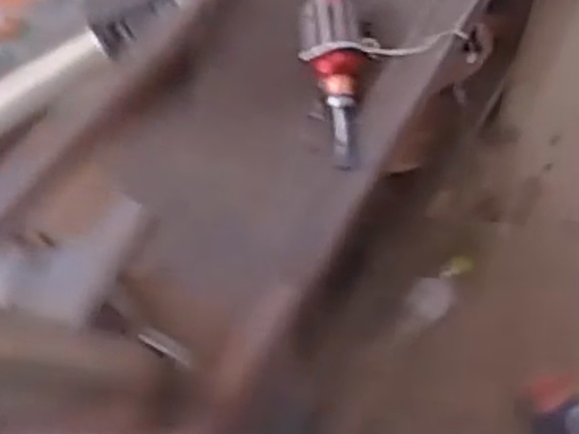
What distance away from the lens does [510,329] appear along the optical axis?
149.2 centimetres

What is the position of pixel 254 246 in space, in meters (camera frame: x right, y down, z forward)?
(-0.030, 0.027, 0.839)

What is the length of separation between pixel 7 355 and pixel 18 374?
12 mm

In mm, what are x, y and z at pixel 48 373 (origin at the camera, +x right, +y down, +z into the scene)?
(-109, 71, 432)

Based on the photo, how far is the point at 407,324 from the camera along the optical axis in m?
1.46

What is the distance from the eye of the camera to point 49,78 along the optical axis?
799 millimetres

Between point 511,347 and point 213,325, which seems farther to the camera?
point 511,347

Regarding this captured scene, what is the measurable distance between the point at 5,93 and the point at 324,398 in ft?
2.58

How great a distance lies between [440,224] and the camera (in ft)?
4.95

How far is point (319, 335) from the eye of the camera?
1433mm

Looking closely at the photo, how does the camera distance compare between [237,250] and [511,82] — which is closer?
[237,250]

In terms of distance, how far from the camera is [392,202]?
147.1 cm

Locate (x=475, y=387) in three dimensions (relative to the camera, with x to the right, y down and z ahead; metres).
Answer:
(0.296, 0.270, 1.462)

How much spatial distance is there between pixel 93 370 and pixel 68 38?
447 mm

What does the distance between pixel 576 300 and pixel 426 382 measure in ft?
0.97

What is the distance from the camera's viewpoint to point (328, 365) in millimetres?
1428

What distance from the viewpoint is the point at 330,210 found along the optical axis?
0.83m

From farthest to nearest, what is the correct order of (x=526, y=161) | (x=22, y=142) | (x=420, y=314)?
(x=526, y=161), (x=420, y=314), (x=22, y=142)

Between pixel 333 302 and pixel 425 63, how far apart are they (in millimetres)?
644

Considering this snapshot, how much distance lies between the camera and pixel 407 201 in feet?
4.85

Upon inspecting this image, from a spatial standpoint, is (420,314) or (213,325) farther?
(420,314)

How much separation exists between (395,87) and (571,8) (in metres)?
1.05

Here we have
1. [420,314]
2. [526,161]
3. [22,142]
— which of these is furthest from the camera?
[526,161]
